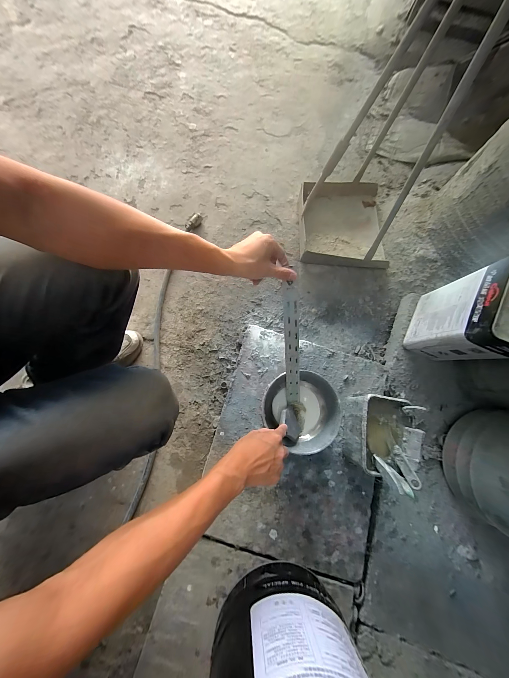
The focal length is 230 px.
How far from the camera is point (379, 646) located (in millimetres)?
463

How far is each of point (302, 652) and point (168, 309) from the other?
71.6 centimetres

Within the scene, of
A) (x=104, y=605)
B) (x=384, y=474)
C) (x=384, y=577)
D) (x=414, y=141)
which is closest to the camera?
(x=104, y=605)

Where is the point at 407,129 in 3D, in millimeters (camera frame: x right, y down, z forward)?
(548, -753, 828)

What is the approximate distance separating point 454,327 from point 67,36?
5.194 feet

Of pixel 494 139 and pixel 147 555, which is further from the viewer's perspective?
pixel 494 139

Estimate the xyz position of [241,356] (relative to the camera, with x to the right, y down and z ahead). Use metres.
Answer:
(-0.033, 0.044, 0.601)

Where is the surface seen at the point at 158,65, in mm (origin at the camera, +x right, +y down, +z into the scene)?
(-348, -996, 841)

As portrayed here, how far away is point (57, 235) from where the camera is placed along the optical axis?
244mm

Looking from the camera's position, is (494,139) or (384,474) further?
(494,139)

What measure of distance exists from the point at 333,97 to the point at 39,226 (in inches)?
45.41

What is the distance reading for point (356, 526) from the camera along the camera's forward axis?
0.516m

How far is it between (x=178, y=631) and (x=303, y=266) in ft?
2.949

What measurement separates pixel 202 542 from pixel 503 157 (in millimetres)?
1051

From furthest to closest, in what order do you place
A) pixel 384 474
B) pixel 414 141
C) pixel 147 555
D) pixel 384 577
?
1. pixel 414 141
2. pixel 384 577
3. pixel 384 474
4. pixel 147 555

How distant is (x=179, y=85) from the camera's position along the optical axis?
2.741ft

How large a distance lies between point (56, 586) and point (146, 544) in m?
0.077

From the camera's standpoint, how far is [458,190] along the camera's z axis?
2.014 feet

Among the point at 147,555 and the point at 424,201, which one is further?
the point at 424,201

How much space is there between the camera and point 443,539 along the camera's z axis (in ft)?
1.705

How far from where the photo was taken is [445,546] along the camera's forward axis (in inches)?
20.27

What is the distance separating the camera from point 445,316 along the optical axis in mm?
496

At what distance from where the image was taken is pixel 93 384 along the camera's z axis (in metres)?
0.320
